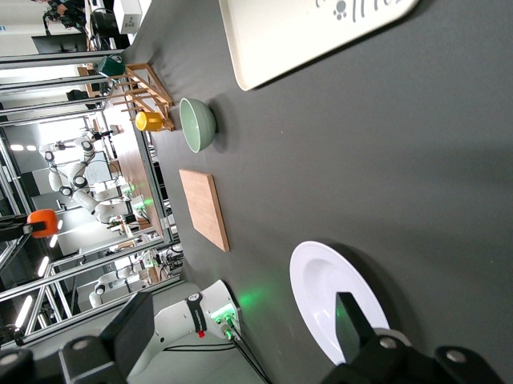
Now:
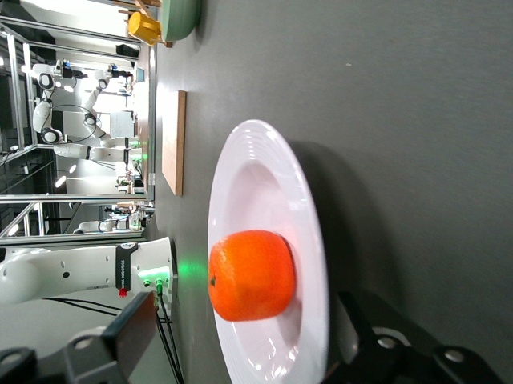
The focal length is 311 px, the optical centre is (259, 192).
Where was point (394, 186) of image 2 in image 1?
[399, 274]
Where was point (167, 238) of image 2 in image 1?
[219, 281]
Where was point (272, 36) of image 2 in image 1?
[305, 183]
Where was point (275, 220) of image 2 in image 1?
[339, 282]
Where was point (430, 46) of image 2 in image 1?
[398, 228]
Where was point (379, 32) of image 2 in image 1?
[375, 213]
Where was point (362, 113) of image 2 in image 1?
[376, 242]
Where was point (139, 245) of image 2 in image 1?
[201, 294]
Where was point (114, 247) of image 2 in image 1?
[184, 302]
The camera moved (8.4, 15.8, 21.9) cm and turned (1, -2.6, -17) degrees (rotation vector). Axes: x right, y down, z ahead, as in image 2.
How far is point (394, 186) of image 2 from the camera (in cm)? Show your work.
Match in image 1: (399, 274)
Lens distortion: small
Without the rotation = (399, 274) rotated by (-1, 2.6, 17) degrees = (385, 322)
Shift in y = 322 - 186 = 136 px
Pixels from centre = 322 - 192 = 130 px
Depth = (focal length * move down - pixels from centre * move ahead) / shift = (311 * 15.8 - 130 * 21.9) / 136 = (4913.8 - 2847) / 136 = 2066.8 / 136 = 15.2 cm
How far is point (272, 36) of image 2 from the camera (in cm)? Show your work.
Match in image 1: (305, 183)
Lens distortion: small
Without the rotation = (305, 183) rotated by (-1, 2.6, 17) degrees = (319, 204)
Shift in y = 204 - 36 = 168 px
Pixels from centre = 204 - 192 = 12 px
Depth = (focal length * move down - pixels from centre * move ahead) / shift = (311 * 15.8 - 12 * 21.9) / 168 = (4913.8 - 262.8) / 168 = 4651 / 168 = 27.7 cm
